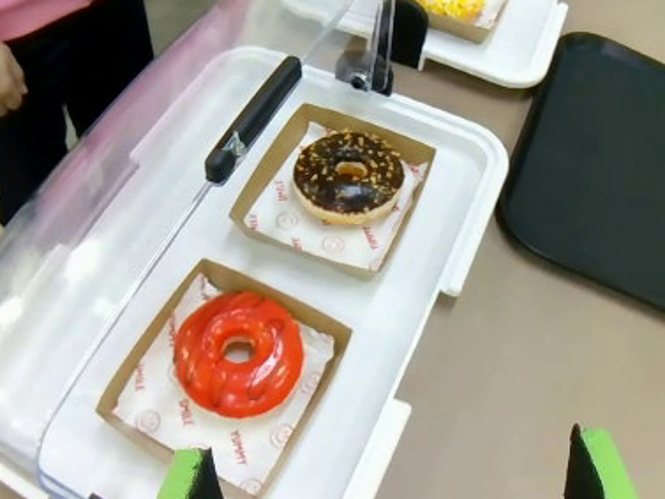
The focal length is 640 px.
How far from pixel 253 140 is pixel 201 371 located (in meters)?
0.177

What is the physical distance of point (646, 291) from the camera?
0.522 meters

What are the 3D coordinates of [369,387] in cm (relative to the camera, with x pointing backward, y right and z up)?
(-46.0, 2.7, -10.1)

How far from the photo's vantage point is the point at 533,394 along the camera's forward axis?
468 mm

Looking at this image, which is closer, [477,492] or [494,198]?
[477,492]

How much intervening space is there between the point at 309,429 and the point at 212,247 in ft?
0.567

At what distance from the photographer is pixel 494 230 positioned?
1.794 ft

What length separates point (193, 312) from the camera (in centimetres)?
44.4

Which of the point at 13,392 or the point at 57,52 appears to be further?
the point at 57,52

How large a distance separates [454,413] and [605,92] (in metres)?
0.418

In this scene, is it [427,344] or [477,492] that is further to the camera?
[427,344]

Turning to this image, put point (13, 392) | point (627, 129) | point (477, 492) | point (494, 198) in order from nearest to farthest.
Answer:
point (13, 392), point (477, 492), point (494, 198), point (627, 129)

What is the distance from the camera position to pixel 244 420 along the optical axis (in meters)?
0.440

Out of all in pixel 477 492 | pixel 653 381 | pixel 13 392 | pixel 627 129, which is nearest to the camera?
pixel 13 392

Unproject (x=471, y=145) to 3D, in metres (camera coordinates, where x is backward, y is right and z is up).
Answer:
(-0.575, 0.128, 0.096)

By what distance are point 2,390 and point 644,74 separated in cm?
72.4

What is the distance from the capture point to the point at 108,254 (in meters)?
0.303

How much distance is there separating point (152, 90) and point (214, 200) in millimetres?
173

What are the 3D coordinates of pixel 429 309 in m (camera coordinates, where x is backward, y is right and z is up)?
(-0.485, 0.074, -0.046)

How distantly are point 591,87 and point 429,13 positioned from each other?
0.653 ft

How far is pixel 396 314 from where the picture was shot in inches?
19.45

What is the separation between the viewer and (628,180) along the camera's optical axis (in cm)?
59.1

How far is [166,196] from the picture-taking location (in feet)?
1.068
